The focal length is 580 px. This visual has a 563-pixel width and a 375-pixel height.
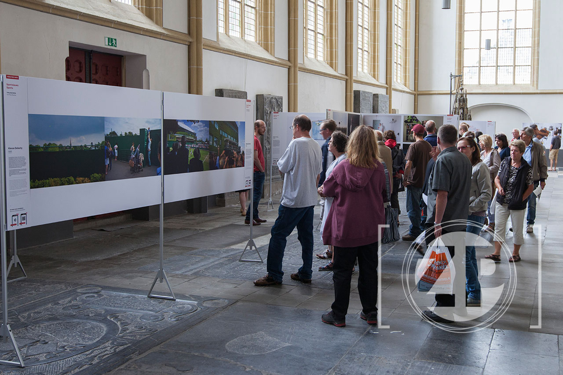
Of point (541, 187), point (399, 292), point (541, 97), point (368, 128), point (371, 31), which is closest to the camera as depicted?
point (368, 128)

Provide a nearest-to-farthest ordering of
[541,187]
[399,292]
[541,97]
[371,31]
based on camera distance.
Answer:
[399,292], [541,187], [371,31], [541,97]

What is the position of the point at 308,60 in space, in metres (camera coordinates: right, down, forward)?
(0.84, -3.96, 18.25)

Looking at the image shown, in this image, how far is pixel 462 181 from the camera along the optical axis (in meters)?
4.76

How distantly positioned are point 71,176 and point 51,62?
13.9 feet

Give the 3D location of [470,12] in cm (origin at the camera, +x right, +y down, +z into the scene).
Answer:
(975, -904, 3017)

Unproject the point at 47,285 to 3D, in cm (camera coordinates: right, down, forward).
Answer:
(-237, 100, 593)

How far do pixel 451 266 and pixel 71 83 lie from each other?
3455 millimetres

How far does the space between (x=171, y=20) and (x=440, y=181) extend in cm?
796

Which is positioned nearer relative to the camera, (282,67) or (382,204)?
(382,204)

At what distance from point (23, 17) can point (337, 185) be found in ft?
18.7

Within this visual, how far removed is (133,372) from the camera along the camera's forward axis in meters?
3.83

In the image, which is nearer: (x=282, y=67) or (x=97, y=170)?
(x=97, y=170)

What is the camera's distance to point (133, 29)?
10.2m

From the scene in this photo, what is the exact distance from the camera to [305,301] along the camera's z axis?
17.7ft

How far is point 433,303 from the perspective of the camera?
5.38m

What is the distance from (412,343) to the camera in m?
4.33

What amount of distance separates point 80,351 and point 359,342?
2021 millimetres

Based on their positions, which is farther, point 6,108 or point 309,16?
point 309,16

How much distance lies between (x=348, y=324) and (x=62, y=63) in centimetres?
623

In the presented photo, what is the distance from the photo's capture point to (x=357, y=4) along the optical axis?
854 inches

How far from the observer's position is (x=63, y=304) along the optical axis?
530cm

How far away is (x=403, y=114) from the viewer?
45.6 ft
